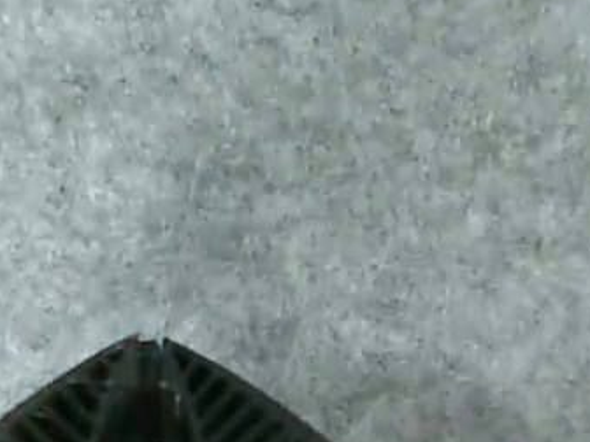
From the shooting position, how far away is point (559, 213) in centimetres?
14.4

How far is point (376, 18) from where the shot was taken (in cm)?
13.7

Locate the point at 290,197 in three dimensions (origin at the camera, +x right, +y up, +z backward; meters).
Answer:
(-0.001, 0.004, -0.137)

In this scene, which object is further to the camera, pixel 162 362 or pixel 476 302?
pixel 476 302

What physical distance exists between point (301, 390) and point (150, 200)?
0.042 meters

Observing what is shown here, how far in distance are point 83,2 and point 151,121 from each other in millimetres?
22

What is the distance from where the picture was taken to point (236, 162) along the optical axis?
0.135 meters

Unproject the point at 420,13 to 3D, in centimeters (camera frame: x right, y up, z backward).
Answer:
(2.1, 3.5, -13.8)

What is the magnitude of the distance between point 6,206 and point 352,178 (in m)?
0.059

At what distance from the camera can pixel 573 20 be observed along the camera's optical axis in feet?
0.466

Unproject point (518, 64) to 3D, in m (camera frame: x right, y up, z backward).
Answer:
(0.037, 0.026, -0.141)

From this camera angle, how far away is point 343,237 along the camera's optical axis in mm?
139

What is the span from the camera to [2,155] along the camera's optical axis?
0.422 ft

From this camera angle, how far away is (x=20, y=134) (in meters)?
0.129

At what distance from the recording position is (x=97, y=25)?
129mm

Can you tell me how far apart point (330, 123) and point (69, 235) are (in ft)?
0.158

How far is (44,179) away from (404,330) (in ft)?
0.221

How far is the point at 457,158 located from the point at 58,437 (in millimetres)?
81

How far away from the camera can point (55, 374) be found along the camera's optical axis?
13.3 cm

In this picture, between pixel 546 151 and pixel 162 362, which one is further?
pixel 546 151
